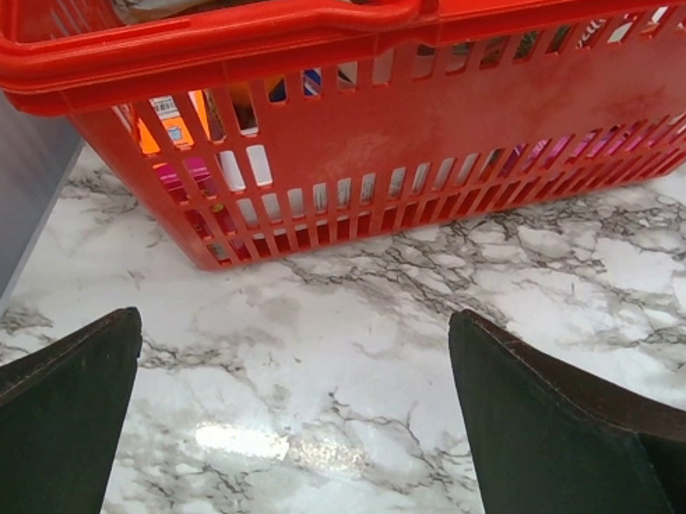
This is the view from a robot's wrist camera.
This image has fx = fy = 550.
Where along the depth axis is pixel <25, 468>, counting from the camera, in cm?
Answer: 8.9 cm
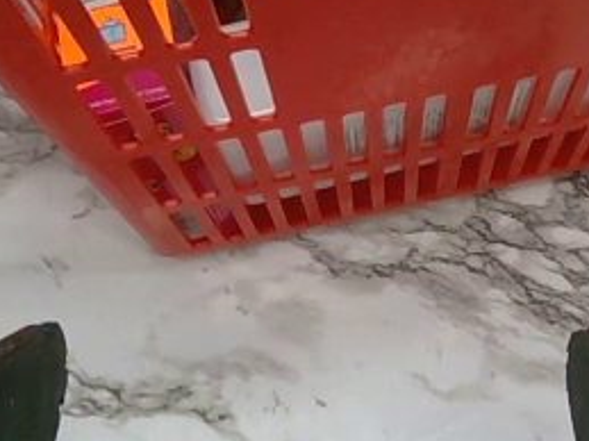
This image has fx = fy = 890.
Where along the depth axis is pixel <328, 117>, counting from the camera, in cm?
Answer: 30.7 cm
